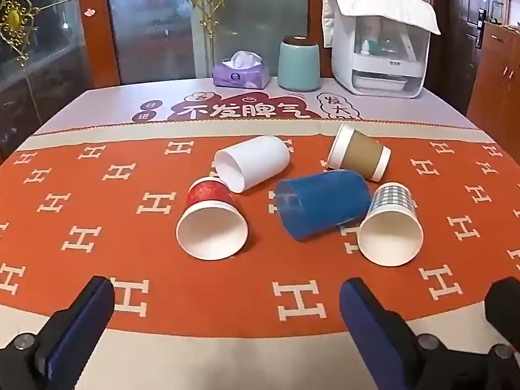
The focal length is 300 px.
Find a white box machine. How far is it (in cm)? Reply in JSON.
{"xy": [380, 52], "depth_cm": 64.9}
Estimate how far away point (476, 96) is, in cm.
170.6
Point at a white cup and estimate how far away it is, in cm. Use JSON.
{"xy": [252, 169], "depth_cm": 39.1}
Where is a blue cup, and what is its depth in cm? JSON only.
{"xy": [321, 203], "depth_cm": 31.6}
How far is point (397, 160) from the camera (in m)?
0.469
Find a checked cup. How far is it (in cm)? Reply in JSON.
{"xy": [392, 225], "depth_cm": 29.1}
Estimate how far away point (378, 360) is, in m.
0.076
